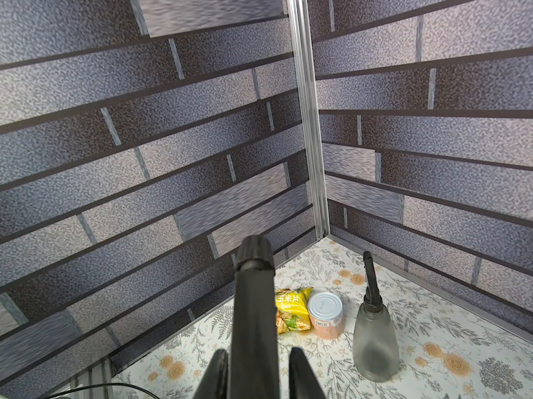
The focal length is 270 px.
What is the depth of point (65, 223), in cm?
54.4
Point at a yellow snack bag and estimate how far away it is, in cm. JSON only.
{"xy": [290, 301], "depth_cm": 64.2}
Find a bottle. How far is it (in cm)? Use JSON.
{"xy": [376, 347], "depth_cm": 47.5}
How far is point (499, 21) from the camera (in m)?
0.414
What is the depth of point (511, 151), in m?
0.461
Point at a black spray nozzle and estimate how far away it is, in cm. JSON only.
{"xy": [373, 303], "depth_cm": 44.6}
